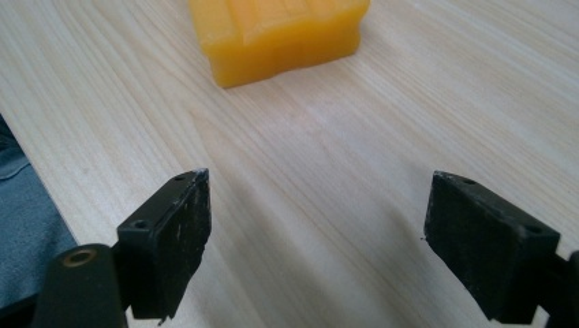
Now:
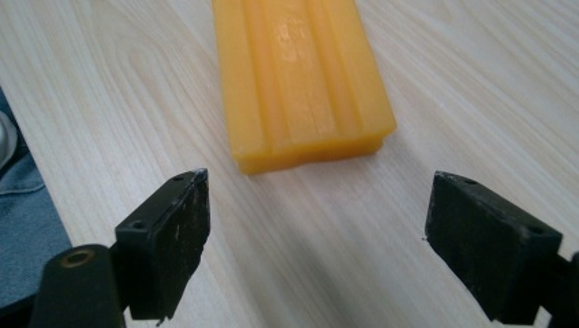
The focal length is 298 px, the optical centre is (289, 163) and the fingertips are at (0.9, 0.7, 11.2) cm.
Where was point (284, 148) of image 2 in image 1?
[255, 35]
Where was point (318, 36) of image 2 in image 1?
out of view
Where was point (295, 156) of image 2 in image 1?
[269, 51]
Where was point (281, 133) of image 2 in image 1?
[250, 15]
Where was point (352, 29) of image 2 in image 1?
out of view
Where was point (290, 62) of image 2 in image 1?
out of view
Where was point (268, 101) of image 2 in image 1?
out of view
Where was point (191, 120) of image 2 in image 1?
[163, 50]
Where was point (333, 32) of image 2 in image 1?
out of view
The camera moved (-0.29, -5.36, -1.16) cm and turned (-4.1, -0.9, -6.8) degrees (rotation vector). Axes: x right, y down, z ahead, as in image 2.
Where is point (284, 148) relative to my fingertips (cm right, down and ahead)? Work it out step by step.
In image 1: (255, 35)
Lens distortion: small
Corrected for the turn = (255, 35) rotated by (4.1, 0.9, 6.8) degrees = (276, 6)
Disparity in y = 6 - 148 = -142 px
Pixels from centre = 6 - 163 = -157 px
Depth = (focal length · move down - pixels from centre · move ahead) / disparity = (298 · (-5.36) - (-157) · (-1.16)) / (-142) = (-1597.28 - 182.12) / (-142) = -1779.4 / (-142) = 12.5 cm
Right of the camera = (x - centre x) · depth / focal length = (284 - 289) · 12.5 / 298 = -0.2 cm
Down from the camera = (y - centre y) · depth / focal length = (148 - 163) · 12.5 / 298 = -0.6 cm
Offset = (right, down, depth) - fingertips = (-0.2, -0.6, 12.5) - (0.9, 0.7, 11.2) = (-1.1, -1.3, 1.3) cm
Would the fingertips close on that exact spot? no
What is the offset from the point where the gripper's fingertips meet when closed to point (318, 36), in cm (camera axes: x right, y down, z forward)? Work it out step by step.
In image 1: out of view, so can't triangulate
Estimated depth ≈ 14.0 cm
Right of the camera = (x - centre x) · depth / focal length = (318 - 289) · 14.0 / 298 = 1.4 cm
Down from the camera = (y - centre y) · depth / focal length = (36 - 163) · 14.0 / 298 = -6.0 cm
Offset = (right, down, depth) - fingertips = (1.4, -6.0, 14.0) - (0.9, 0.7, 11.2) = (0.5, -6.7, 2.8) cm
Would the fingertips close on that exact spot? no
